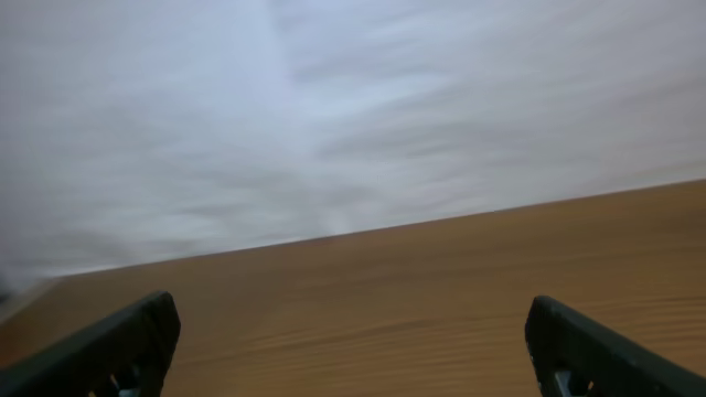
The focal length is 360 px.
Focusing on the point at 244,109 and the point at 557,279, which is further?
the point at 244,109

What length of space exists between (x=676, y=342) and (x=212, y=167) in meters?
0.563

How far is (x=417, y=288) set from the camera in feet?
1.386

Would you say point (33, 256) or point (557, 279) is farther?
point (33, 256)

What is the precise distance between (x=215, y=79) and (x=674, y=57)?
0.582 metres

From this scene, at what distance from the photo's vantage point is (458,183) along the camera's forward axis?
20.76 inches

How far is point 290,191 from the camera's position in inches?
21.64

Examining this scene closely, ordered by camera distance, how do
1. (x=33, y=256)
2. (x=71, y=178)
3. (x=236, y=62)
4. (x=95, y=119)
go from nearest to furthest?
(x=236, y=62), (x=95, y=119), (x=71, y=178), (x=33, y=256)

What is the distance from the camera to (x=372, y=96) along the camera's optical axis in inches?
18.91

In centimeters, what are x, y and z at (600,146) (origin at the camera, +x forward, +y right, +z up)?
(49.1, 34.0, 7.8)

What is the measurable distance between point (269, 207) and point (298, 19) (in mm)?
272

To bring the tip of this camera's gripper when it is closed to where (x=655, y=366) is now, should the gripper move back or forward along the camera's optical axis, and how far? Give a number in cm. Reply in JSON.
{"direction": "back", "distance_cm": 3.6}

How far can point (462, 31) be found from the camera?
0.439m

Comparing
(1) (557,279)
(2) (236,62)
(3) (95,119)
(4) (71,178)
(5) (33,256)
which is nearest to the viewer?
(1) (557,279)

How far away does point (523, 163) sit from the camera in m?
0.508

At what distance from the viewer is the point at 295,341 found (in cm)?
38.2

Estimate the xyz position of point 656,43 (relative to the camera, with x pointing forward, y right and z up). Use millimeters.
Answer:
(433, 368, 193)

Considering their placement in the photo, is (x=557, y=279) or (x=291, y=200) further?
(x=291, y=200)

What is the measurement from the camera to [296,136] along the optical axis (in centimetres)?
51.1

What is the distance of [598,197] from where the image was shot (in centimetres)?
52.5

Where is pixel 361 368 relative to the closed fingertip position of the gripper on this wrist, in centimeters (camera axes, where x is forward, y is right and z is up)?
(23.4, 0.7, -12.5)

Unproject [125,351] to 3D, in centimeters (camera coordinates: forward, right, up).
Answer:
(7.7, -4.9, -3.2)

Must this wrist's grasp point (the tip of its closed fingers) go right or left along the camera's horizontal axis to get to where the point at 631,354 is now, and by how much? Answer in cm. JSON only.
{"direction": "right", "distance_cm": 5.0}

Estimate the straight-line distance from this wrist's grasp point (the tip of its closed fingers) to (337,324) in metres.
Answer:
0.313

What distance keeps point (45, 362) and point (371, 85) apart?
0.458 meters

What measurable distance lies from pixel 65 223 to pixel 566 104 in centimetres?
79.4

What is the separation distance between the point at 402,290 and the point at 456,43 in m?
0.310
